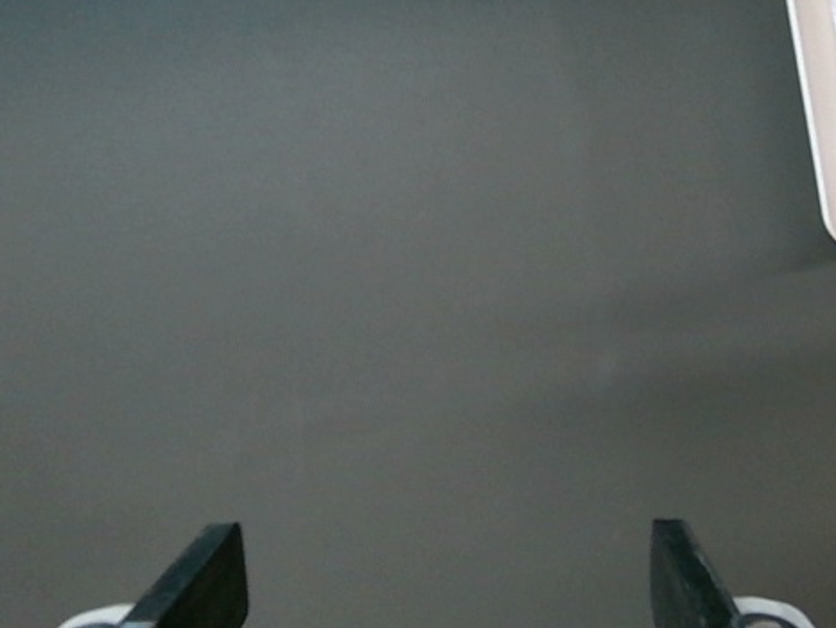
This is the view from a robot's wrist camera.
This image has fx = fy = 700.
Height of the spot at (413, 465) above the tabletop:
0.0 centimeters.
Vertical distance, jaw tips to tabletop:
37.3 centimeters.
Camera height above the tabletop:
52.4 centimeters.
